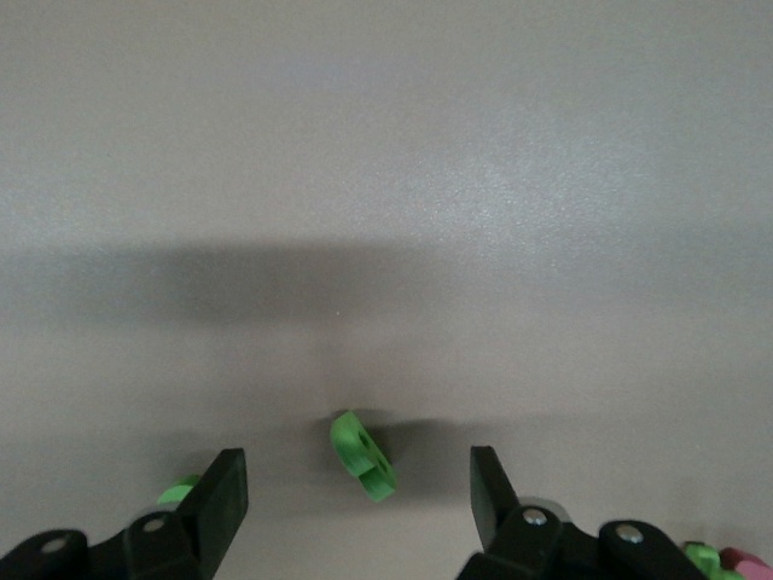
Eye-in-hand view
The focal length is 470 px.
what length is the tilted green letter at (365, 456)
3.3 cm.
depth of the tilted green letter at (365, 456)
16.3 cm.
